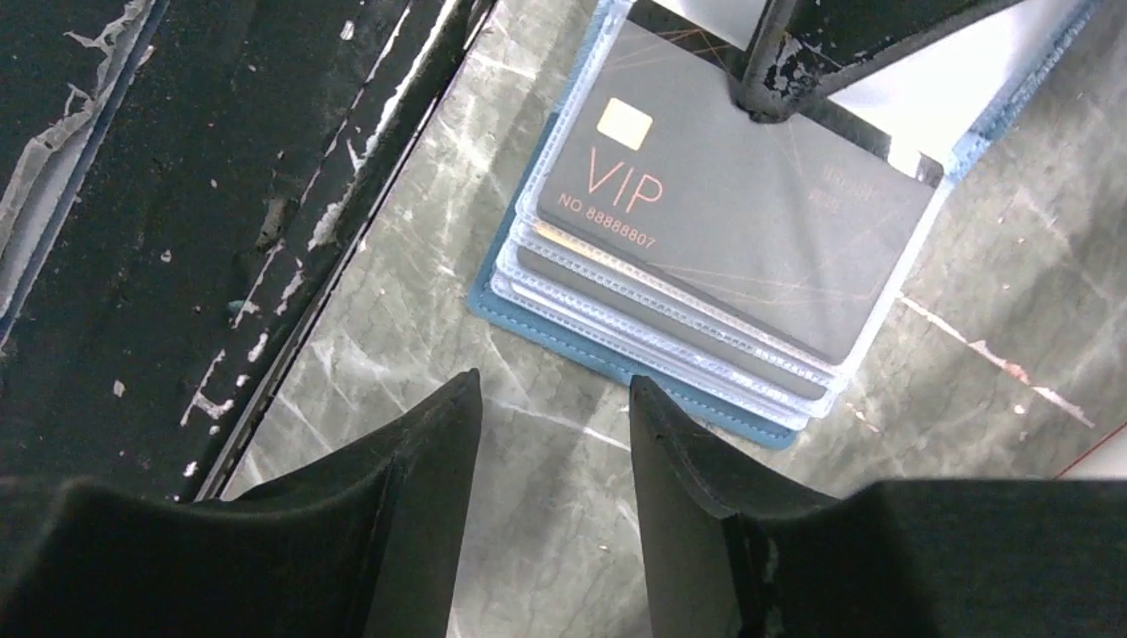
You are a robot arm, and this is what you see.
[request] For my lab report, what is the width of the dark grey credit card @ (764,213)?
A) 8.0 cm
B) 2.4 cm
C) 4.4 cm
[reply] C) 4.4 cm
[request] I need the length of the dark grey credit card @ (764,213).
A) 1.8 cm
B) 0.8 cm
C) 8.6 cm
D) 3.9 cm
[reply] C) 8.6 cm
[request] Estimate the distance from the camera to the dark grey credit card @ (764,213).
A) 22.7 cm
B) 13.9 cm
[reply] B) 13.9 cm
